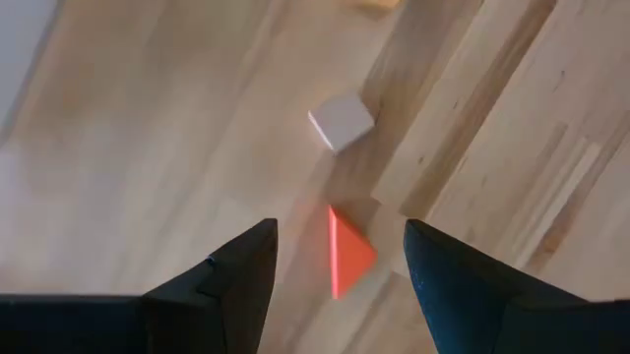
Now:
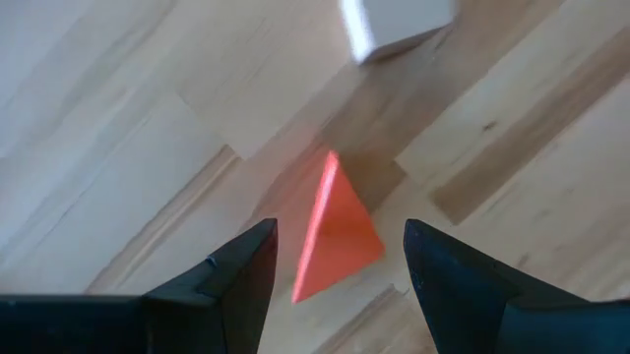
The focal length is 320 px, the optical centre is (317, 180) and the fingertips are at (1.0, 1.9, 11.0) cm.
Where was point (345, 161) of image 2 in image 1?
[340, 207]
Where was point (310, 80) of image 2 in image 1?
[303, 169]
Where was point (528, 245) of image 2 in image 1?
[469, 222]
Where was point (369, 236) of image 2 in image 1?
[367, 249]
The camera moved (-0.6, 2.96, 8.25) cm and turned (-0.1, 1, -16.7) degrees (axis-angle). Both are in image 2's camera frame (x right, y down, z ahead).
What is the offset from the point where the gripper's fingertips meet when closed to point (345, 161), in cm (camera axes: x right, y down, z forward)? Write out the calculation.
In image 1: (340, 207)
Lens distortion: small
With the camera's turn undone = (340, 207) rotated by (0.1, -1, 16.7) degrees = (326, 211)
Parallax in y = 211 - 161 = 50 px
Pixels from centre = 211 - 180 = 31 px
Depth = (focal length * move down - pixels from centre * move ahead) / parallax = (320 * 2.96 - 31 * 8.25) / 50 = (947.2 - 255.75) / 50 = 691.45 / 50 = 13.8 cm
Right of the camera = (x - centre x) * depth / focal length = (345 - 317) * 13.8 / 320 = 1.2 cm
Down from the camera = (y - centre y) * depth / focal length = (161 - 180) * 13.8 / 320 = -0.8 cm
Offset = (right, down, depth) - fingertips = (1.2, -0.8, 13.8) - (1.0, 1.9, 11.0) = (0.2, -2.7, 2.8) cm
Would closing now pinch that exact spot? no
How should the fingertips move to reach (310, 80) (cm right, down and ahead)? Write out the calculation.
In image 1: (303, 169)
Lens distortion: small
With the camera's turn undone = (303, 169) rotated by (0.1, -1, 16.7) degrees = (301, 164)
Parallax in y = 164 - 80 = 84 px
Pixels from centre = 164 - 180 = -16 px
Depth = (focal length * move down - pixels from centre * move ahead) / parallax = (320 * 2.96 - (-16) * 8.25) / 84 = (947.2 - (-132)) / 84 = 1079.2 / 84 = 12.8 cm
Right of the camera = (x - centre x) * depth / focal length = (310 - 317) * 12.8 / 320 = -0.3 cm
Down from the camera = (y - centre y) * depth / focal length = (80 - 180) * 12.8 / 320 = -4.0 cm
Offset = (right, down, depth) - fingertips = (-0.3, -4.0, 12.8) - (1.0, 1.9, 11.0) = (-1.3, -5.9, 1.8) cm
Would closing now pinch that exact spot? no
